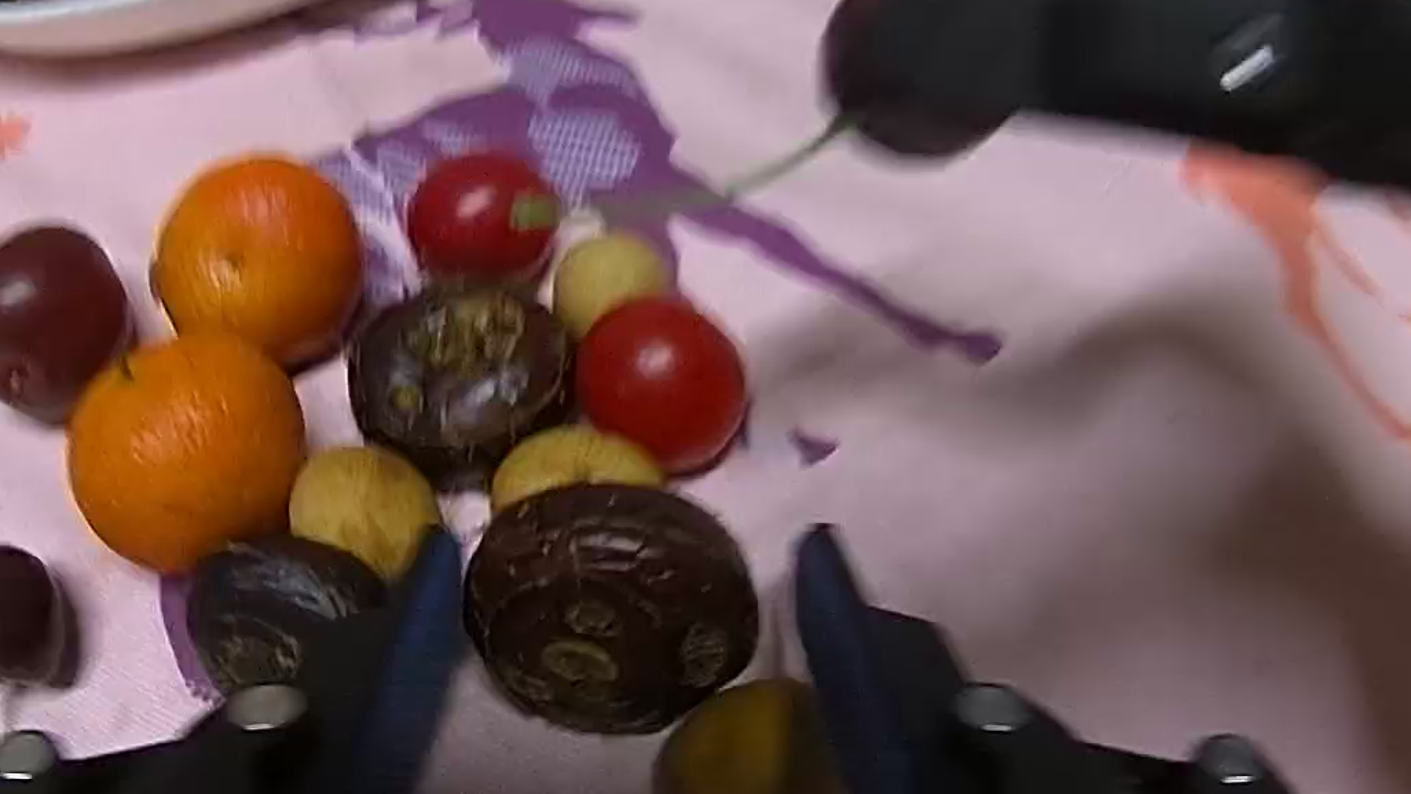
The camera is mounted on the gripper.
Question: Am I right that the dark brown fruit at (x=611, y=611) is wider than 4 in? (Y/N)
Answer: N

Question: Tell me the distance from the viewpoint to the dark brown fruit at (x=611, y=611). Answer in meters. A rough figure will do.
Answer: ~0.10 m

